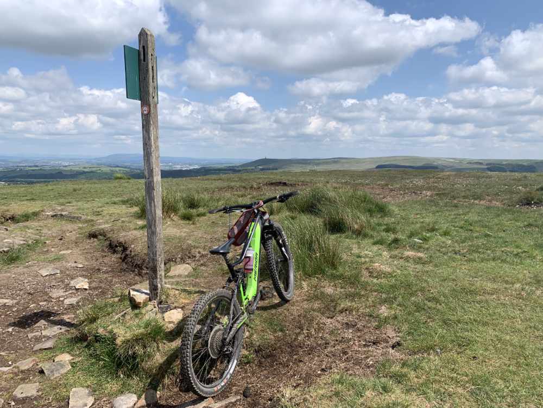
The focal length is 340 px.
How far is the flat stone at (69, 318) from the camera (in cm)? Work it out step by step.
Edges: (61, 316), (76, 320)
Physical size ≈ 24.2 cm
Size in pixels = √((76 - 61)² + (320 - 316)²) = 16 px
Distance = focal length · physical size / size in pixels = 340 · 24.2 / 16 = 514.2 cm
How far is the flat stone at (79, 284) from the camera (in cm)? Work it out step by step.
Edges: (69, 283), (89, 284)
Physical size ≈ 38.4 cm
Size in pixels = √((89 - 69)² + (284 - 283)²) = 20 px
Distance = focal length · physical size / size in pixels = 340 · 38.4 / 20 = 652.8 cm
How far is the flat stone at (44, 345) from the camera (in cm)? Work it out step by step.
Edges: (33, 350), (56, 338)
Physical size ≈ 35.2 cm
Size in pixels = √((56 - 33)² + (350 - 338)²) = 26 px
Distance = focal length · physical size / size in pixels = 340 · 35.2 / 26 = 460.3 cm
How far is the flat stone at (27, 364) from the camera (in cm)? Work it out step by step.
Edges: (15, 367), (37, 359)
Physical size ≈ 29.1 cm
Size in pixels = √((37 - 15)² + (367 - 359)²) = 23 px
Distance = focal length · physical size / size in pixels = 340 · 29.1 / 23 = 430.2 cm
